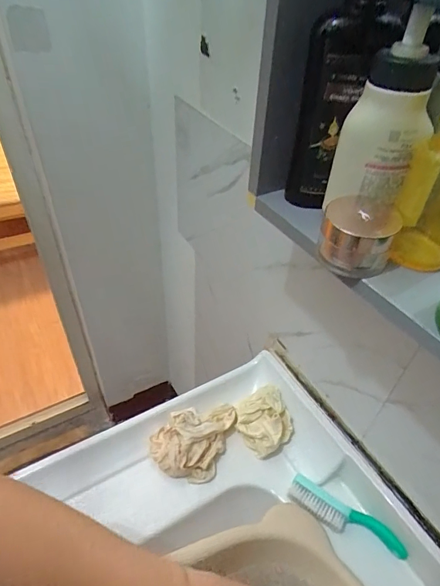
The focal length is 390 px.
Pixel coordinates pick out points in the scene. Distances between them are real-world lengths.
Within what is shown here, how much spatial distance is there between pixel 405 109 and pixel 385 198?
7.0 cm

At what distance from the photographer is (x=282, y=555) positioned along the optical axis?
50.0 cm

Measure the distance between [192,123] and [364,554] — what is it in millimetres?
726

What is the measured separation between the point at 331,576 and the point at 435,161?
1.623ft

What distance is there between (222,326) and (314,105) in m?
0.769

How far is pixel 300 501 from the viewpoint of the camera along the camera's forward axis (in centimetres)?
53.6

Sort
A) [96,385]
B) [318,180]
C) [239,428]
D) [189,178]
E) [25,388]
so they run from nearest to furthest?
1. [318,180]
2. [239,428]
3. [189,178]
4. [96,385]
5. [25,388]

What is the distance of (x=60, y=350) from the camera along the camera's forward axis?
5.565ft

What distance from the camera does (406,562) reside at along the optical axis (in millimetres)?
496

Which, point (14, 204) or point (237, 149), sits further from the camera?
point (14, 204)

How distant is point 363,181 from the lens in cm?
32.6

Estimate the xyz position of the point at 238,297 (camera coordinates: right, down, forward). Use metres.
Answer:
(0.048, 0.013, 1.002)

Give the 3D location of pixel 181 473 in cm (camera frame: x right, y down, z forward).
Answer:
(-5.6, 26.3, 56.3)

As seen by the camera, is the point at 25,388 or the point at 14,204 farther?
the point at 14,204

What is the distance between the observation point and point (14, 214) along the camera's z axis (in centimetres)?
236.0

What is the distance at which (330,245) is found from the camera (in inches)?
12.49

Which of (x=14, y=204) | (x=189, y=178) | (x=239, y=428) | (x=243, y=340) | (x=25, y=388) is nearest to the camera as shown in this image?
(x=239, y=428)

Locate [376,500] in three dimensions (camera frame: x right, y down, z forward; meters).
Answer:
(0.215, 0.285, 0.531)

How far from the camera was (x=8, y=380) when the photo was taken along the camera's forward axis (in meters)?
1.689

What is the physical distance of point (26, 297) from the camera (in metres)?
2.024

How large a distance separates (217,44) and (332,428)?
2.168 ft

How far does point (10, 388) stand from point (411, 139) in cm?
181.4
